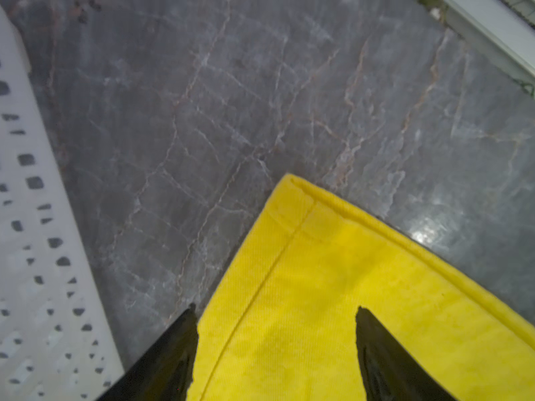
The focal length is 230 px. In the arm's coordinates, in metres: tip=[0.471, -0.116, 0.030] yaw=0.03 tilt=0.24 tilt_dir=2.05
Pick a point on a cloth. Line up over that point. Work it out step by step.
Cloth: pixel (320, 261)
Spot straight below the gripper: (277, 298)
Error right in the picture ≈ 0.020 m
Error up in the picture ≈ 0.020 m
Picture right, in the arm's axes = (cos(yaw), sin(yaw)) = (cos(0.03), sin(0.03)) = (1.000, 0.030)
Picture up, in the arm's axes = (-sin(yaw), cos(yaw)) = (-0.030, 1.000)
Move = error right × picture right + error up × picture up = 0.020 × (1.000, 0.030) + 0.020 × (-0.030, 1.000) = (0.019, 0.021) m
Goal = tip + move = (0.471, -0.116) + (0.019, 0.021) = (0.490, -0.095) m
Length of the move = √(0.019² + 0.021²) = 0.028 m
Lined up before the move (within 0.02 m)? 0.028 ≥ 0.02, so no
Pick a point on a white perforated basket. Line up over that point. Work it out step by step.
White perforated basket: pixel (32, 344)
Spot straight below the gripper: (277, 298)
Error right in the picture ≈ -0.090 m
Error up in the picture ≈ 0.000 m
Picture right, in the arm's axes = (cos(yaw), sin(yaw)) = (cos(0.03), sin(0.03)) = (1.000, 0.030)
Picture up, in the arm's axes = (-sin(yaw), cos(yaw)) = (-0.030, 1.000)
Move = error right × picture right + error up × picture up = -0.090 × (1.000, 0.030) + 0.000 × (-0.030, 1.000) = (-0.090, -0.003) m
Goal = tip + move = (0.471, -0.116) + (-0.090, -0.003) = (0.381, -0.119) m
Length of the move = √((-0.090)² + (-0.003)²) = 0.090 m
Lined up before the move (within 0.02 m)? 0.090 ≥ 0.02, so no
